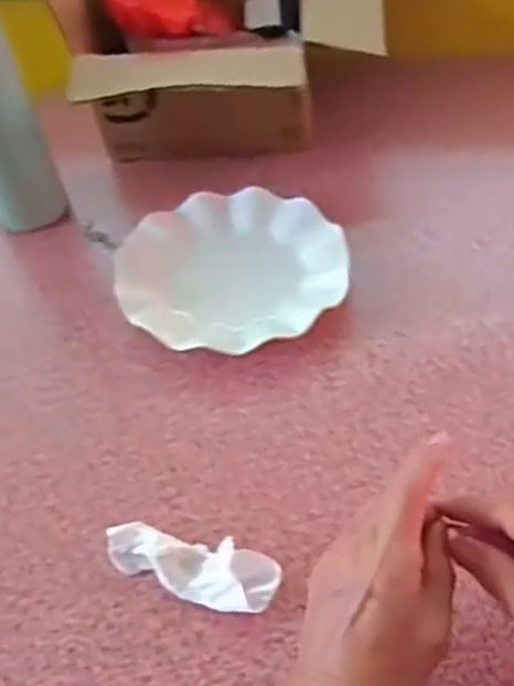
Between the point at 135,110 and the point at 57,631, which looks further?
the point at 135,110

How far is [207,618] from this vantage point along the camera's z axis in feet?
1.440

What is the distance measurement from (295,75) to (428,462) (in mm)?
387

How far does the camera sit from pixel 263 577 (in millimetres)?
439

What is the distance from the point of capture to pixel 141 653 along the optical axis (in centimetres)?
43.2

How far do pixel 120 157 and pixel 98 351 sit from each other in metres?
0.231

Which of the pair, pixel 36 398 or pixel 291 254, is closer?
pixel 36 398

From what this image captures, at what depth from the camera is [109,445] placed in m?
0.537

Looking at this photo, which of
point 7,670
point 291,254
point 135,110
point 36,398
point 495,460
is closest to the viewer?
point 7,670

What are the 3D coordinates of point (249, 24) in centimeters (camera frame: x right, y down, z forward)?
(-0.3, -29.4, 75.4)

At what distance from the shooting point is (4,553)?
0.488 meters

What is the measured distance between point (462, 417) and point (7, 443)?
323mm

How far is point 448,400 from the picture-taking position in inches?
20.83

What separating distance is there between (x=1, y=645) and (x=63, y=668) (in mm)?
42

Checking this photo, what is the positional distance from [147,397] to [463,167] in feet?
1.251

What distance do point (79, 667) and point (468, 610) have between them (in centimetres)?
23.2

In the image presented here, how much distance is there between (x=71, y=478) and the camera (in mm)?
520

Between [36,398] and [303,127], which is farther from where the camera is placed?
[303,127]

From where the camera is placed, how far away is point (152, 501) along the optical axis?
50.1 cm

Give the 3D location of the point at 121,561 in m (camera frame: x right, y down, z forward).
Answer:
(-0.084, 0.137, 0.463)

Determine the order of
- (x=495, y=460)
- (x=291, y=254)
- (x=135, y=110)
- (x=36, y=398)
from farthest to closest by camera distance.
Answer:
1. (x=135, y=110)
2. (x=291, y=254)
3. (x=36, y=398)
4. (x=495, y=460)

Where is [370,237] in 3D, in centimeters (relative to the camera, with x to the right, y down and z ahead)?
(10.0, -9.0, 66.0)

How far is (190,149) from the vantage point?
29.04 inches
